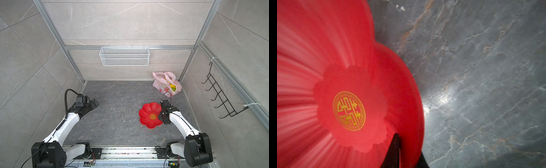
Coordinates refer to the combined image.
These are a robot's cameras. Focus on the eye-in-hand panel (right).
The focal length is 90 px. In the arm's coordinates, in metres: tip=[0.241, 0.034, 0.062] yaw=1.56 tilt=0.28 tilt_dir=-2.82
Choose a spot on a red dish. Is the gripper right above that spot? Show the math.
Red dish: at (349, 72)
Spot straight below the gripper: (404, 137)
Offset right in the picture ≈ -0.087 m
Offset up in the picture ≈ 0.056 m
Picture right, in the arm's axes = (cos(yaw), sin(yaw)) = (cos(1.56), sin(1.56)) = (0.011, 1.000)
Picture up, in the arm's axes = (-sin(yaw), cos(yaw)) = (-1.000, 0.011)
Move = offset right × picture right + offset up × picture up = -0.087 × (0.011, 1.000) + 0.056 × (-1.000, 0.011) = (-0.057, -0.086) m
New position = tip + move = (0.241, 0.034) + (-0.057, -0.086) = (0.184, -0.052) m
Distance to move = √((-0.057)² + (-0.086)²) = 0.103 m
Lined up (within 0.02 m)? 0.103 ≥ 0.02, so no
